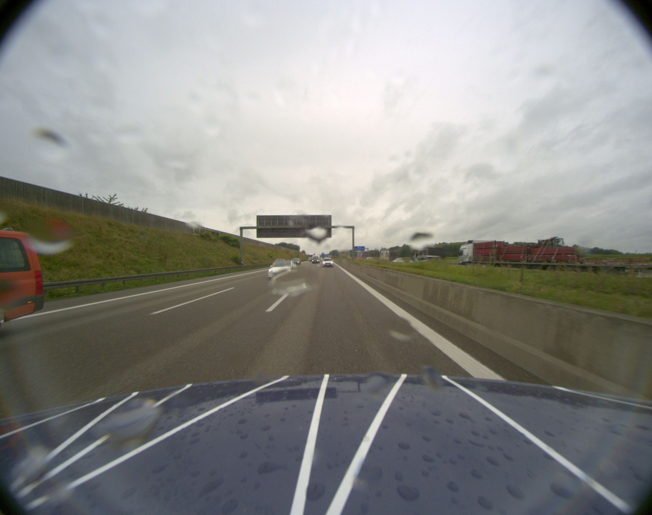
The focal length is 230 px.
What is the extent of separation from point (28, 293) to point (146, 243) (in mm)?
24911

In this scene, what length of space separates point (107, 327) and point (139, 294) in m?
7.24

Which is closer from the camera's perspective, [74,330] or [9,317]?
[9,317]

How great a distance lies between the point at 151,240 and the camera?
27.4 metres

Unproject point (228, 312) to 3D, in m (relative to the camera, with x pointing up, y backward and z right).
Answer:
(-1.69, -7.35, -3.18)

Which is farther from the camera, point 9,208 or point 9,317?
point 9,208

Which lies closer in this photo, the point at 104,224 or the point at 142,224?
the point at 104,224

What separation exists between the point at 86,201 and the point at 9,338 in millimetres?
27350

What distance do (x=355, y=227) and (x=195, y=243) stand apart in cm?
2726

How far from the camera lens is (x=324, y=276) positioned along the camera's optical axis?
20.1m

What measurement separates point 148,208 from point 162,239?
1606 cm

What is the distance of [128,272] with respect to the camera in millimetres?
19288

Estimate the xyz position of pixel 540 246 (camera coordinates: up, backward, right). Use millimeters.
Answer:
(1123, -18623, 17315)

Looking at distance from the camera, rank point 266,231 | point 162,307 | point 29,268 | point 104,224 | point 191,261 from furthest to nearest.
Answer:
point 266,231 → point 191,261 → point 104,224 → point 162,307 → point 29,268

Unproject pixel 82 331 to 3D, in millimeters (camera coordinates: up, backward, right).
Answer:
(-1818, -5881, -6283)

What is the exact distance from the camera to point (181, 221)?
39313 mm

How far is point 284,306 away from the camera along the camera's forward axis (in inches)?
317

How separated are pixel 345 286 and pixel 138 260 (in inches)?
834

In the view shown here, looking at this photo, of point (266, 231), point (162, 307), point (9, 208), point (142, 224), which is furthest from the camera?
point (266, 231)

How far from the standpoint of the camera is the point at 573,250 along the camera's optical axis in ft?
52.1

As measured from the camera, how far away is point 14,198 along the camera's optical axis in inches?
722

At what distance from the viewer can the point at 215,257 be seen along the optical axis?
36.9 m

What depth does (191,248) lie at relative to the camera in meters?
33.9
